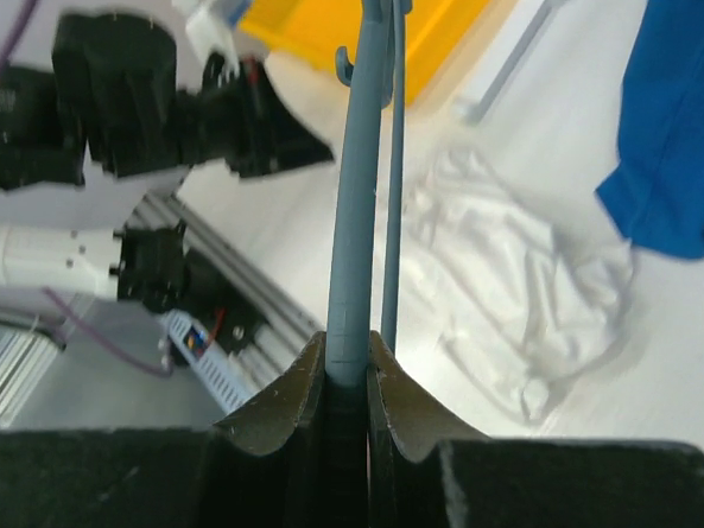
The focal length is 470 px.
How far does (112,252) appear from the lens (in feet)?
1.649

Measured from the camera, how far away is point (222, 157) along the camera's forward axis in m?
0.397

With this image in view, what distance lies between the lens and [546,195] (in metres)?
0.442

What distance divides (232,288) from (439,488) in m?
0.607

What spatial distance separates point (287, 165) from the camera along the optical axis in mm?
435

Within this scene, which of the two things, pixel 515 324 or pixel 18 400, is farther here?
pixel 18 400

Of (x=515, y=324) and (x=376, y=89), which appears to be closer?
(x=376, y=89)

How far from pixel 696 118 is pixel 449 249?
0.212 meters

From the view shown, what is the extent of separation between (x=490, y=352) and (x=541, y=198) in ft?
0.525

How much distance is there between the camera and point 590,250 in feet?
1.324

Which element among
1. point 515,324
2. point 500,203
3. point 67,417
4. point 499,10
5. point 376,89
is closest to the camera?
point 376,89

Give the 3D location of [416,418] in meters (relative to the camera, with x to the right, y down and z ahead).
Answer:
(0.011, 0.026, 0.078)

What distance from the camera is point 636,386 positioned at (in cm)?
35.2

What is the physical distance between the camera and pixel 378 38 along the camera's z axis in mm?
147

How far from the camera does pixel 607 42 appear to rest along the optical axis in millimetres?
461

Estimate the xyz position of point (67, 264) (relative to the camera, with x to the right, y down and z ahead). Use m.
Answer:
(-0.296, 0.000, 0.485)

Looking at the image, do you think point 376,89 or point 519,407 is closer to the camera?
point 376,89

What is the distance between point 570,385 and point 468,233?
161 millimetres

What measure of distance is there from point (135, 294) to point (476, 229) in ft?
1.228

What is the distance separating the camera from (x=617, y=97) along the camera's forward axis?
0.436 metres

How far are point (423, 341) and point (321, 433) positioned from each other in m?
0.400

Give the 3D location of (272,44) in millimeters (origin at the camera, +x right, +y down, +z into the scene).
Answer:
(-116, -320, 682)

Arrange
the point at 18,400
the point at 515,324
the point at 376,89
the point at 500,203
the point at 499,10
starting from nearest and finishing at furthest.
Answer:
the point at 376,89 → the point at 515,324 → the point at 500,203 → the point at 499,10 → the point at 18,400
